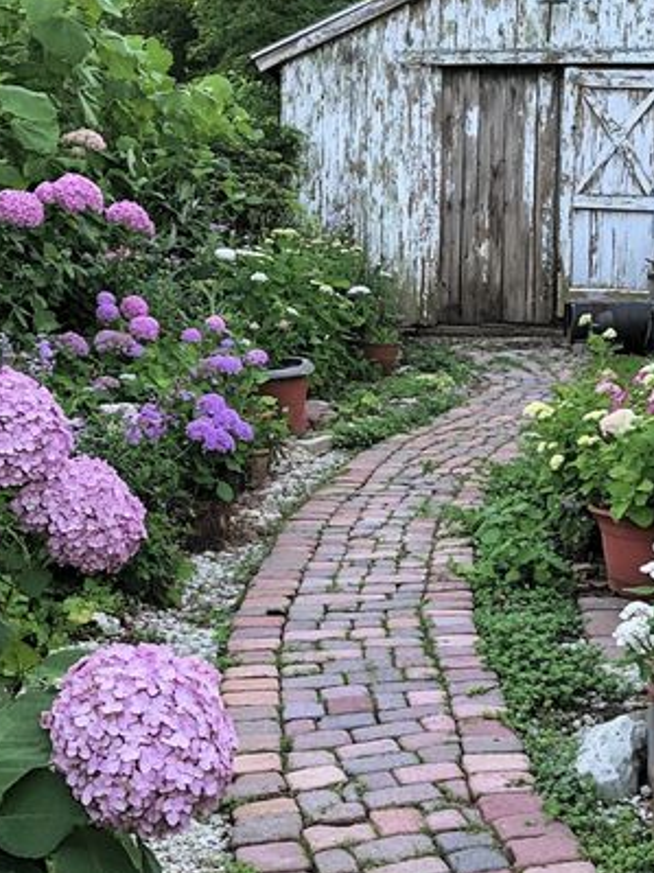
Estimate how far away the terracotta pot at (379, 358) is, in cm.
1007.8
